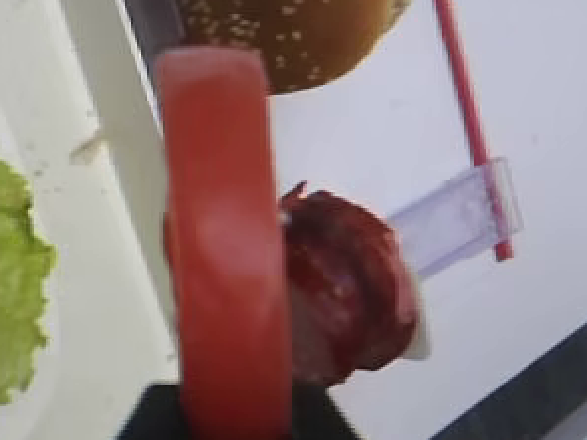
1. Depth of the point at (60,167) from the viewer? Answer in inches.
12.9 inches
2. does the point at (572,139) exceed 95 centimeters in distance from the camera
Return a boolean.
false
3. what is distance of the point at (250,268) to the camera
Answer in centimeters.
10.4 centimeters
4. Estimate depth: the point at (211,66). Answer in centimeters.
11.1 centimeters
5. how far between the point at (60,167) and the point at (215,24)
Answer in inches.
2.8 inches
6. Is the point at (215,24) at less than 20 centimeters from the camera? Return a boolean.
false
